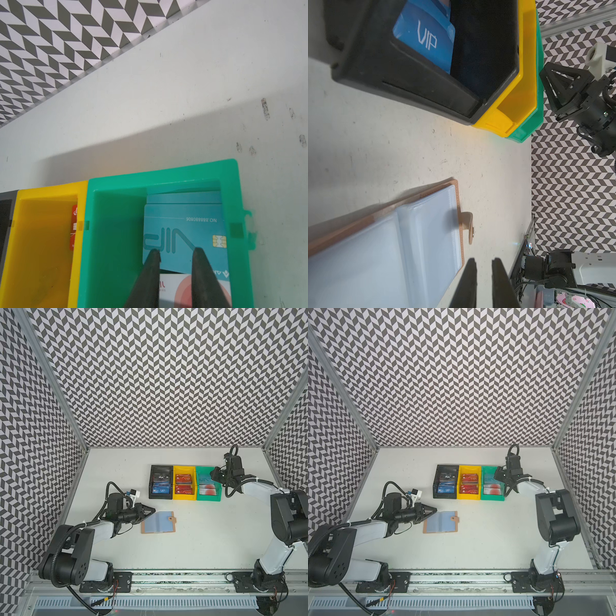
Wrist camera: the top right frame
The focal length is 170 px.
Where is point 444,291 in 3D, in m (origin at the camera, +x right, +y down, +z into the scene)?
(-0.017, 0.135, 0.176)

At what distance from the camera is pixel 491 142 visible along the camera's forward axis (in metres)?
0.331

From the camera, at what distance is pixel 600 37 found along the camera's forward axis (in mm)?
663

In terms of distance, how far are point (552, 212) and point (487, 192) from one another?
63.5 cm

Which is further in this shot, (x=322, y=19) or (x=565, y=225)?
(x=565, y=225)

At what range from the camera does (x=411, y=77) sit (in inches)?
4.02

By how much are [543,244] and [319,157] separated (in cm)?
94.0

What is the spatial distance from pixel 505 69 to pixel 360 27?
0.124 m

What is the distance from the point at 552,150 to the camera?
758 millimetres

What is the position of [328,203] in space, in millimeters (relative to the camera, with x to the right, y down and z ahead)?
(-72, 25, 98)

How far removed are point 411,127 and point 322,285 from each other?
10.8cm

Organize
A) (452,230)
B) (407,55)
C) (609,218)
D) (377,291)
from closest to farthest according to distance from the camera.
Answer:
(407,55) → (377,291) → (452,230) → (609,218)

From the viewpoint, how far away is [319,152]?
9.5 centimetres

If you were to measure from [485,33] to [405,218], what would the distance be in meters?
0.174

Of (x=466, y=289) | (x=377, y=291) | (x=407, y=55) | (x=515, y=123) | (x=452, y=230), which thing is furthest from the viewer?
(x=515, y=123)

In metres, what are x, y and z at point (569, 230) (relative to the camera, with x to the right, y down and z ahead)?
(0.497, 0.328, 0.739)

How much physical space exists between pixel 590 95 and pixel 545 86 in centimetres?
8.2

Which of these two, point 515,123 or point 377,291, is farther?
point 515,123

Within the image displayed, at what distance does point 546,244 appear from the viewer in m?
0.788

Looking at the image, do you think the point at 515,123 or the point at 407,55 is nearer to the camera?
the point at 407,55

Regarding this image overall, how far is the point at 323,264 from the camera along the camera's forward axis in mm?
92

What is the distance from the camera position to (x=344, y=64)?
3.04 inches

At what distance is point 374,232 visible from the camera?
11.4 centimetres
